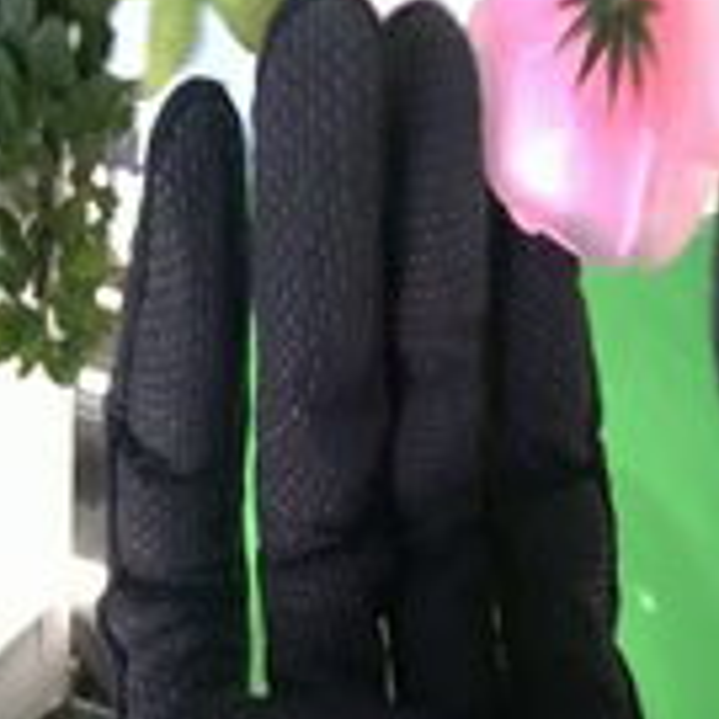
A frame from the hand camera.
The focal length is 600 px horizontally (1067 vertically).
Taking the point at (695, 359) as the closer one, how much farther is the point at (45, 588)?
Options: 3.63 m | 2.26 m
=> 2.26 m
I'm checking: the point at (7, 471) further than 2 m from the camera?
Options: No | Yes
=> Yes
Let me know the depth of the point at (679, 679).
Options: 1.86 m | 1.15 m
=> 1.15 m
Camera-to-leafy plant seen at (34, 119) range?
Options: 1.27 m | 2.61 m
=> 2.61 m
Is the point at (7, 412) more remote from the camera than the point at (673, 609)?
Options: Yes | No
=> Yes
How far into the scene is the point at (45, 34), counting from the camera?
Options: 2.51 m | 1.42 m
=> 2.51 m
